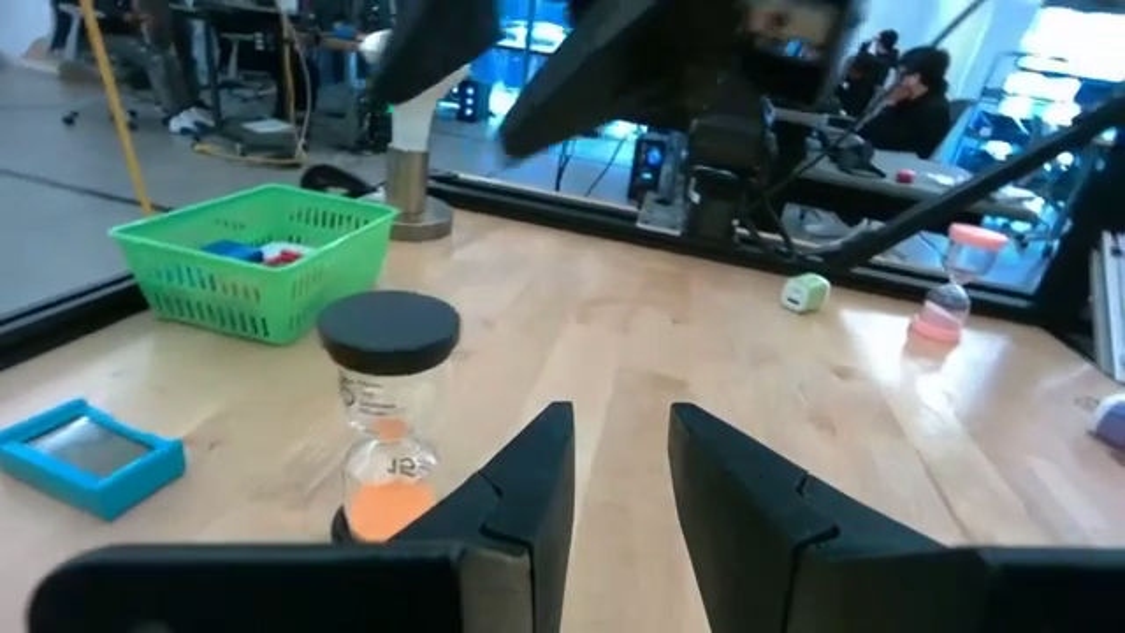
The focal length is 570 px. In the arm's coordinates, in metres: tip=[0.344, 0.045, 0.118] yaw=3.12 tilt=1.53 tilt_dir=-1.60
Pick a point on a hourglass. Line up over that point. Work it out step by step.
Hourglass: pixel (389, 472)
Spot straight below the gripper: below the image
Error right in the image: about -0.061 m
Error up in the image: about 0.067 m
Image right, in the arm's axes = (cos(yaw), sin(yaw)) = (cos(3.12), sin(3.12)) = (-1.000, 0.022)
Image up, in the arm's axes = (-sin(yaw), cos(yaw)) = (-0.022, -1.000)
Move = error right * image right + error up * image up = -0.061 * (-1.000, 0.022) + 0.067 * (-0.022, -1.000) = (0.060, -0.068) m
Target = tip + move = (0.344, 0.045) + (0.060, -0.068) = (0.404, -0.023) m
Length of the move = sqrt(0.060^2 + (-0.068)^2) = 0.091 m
Already lined up (within 0.02 m)? 0.091 >= 0.02, so no
